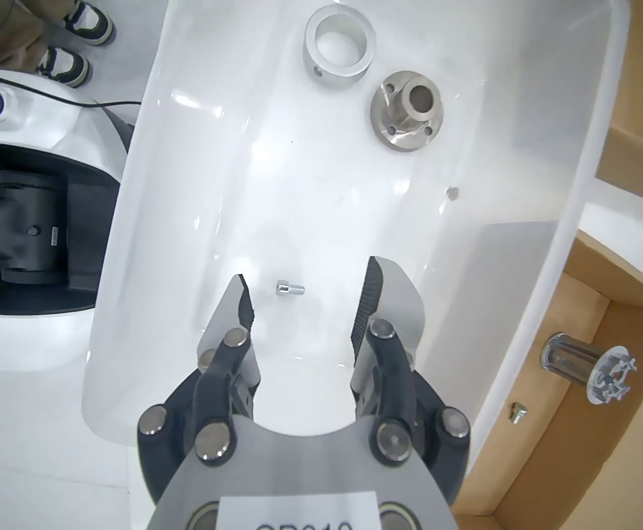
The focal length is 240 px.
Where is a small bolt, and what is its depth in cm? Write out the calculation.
Pixel: (291, 287)
Edges: (276, 288), (304, 288)
Size in pixels = 304 - 276 = 28 px
Actual size ~ 2.3 cm
Depth = focal length * actual size / size in pixels = 240 * 2.3 / 28 = 19.7 cm
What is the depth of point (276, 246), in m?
0.195
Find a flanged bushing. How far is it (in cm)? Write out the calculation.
Pixel: (407, 112)
Edges: (406, 71), (406, 151)
Size in pixels = 151 - 71 = 80 px
Actual size ~ 6.0 cm
Depth = focal length * actual size / size in pixels = 240 * 6.0 / 80 = 18.0 cm
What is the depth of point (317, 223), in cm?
19.6
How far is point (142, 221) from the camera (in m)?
0.177
